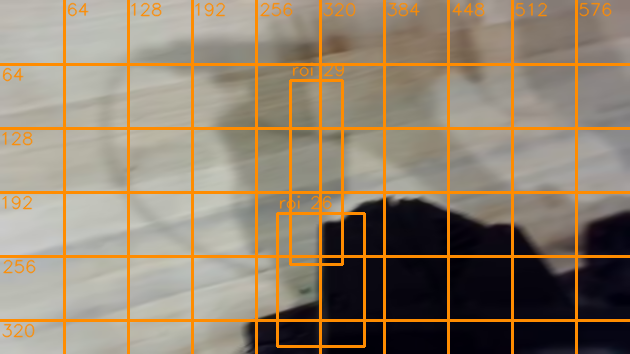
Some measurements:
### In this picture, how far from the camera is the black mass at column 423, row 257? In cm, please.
15.1 cm

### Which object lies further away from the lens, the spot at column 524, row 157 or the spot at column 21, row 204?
The spot at column 524, row 157

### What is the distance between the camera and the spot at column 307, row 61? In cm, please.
38.0 cm

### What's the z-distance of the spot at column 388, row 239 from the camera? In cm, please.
16.2 cm

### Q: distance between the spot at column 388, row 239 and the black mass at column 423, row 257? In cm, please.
1.8 cm

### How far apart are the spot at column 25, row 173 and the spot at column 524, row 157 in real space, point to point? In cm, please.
57.0 cm

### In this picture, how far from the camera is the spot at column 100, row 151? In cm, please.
35.9 cm

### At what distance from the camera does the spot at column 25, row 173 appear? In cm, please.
35.0 cm

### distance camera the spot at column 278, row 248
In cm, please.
42.6 cm

